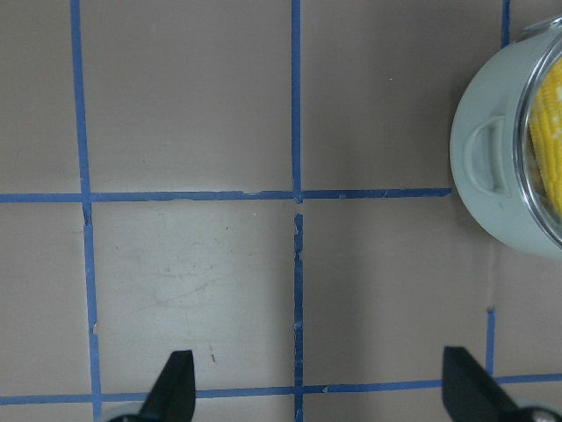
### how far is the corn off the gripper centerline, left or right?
right: 243 mm

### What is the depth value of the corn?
about 399 mm

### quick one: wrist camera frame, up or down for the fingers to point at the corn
up

